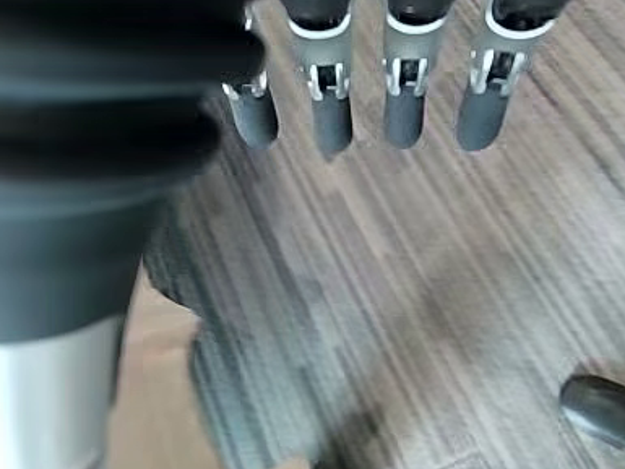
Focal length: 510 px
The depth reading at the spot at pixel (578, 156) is 57.6 centimeters.
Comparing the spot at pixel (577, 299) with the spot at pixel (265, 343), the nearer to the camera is the spot at pixel (577, 299).
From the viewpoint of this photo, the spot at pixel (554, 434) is 56.4 centimeters away.
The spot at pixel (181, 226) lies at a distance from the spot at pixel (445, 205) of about 44.5 centimeters.
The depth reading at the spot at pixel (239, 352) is 77.5 centimeters.
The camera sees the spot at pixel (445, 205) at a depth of 64.6 centimeters.
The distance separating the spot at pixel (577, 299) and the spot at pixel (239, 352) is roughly 46.7 centimeters.
